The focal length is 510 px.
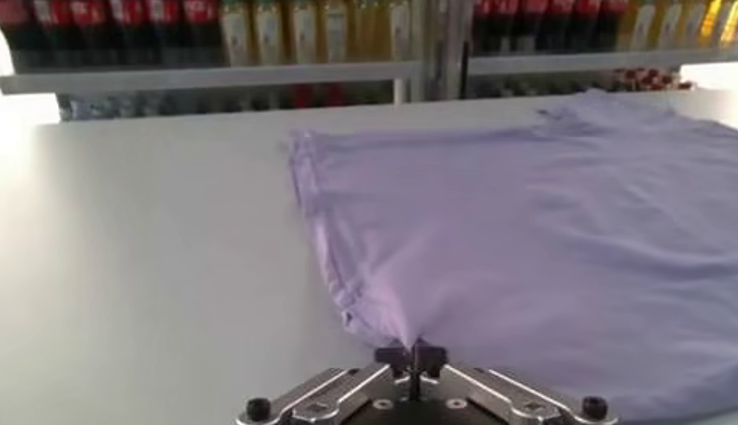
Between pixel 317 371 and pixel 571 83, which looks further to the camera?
pixel 571 83

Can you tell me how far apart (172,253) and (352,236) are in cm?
14.1

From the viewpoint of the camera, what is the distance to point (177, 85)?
1.116 metres

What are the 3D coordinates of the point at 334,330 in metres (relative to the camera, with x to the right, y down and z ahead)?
(-0.022, 0.076, 0.324)

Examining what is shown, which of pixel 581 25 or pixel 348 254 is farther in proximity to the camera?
pixel 581 25

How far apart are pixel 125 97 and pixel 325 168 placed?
976 mm

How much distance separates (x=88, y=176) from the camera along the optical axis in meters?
0.507

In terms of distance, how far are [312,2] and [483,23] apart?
39.8cm

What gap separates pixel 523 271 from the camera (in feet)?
1.220

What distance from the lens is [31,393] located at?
11.01 inches

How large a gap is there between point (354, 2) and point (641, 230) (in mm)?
899

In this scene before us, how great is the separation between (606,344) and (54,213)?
451 mm

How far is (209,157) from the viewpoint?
1.789 ft

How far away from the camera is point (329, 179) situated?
19.72 inches

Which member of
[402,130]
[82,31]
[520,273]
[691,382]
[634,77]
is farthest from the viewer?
[634,77]

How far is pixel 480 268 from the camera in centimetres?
37.5

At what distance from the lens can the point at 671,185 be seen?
49.4cm

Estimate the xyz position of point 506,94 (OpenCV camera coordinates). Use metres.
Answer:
(0.380, -0.323, 1.404)

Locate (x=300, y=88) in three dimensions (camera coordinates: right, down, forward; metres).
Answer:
(-0.175, -0.317, 1.321)

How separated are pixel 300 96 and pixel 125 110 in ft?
1.398

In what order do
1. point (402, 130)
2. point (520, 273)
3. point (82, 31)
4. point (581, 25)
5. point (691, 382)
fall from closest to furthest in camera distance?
point (691, 382)
point (520, 273)
point (402, 130)
point (82, 31)
point (581, 25)

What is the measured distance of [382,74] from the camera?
1.180 m

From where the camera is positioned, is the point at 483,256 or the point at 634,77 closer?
the point at 483,256
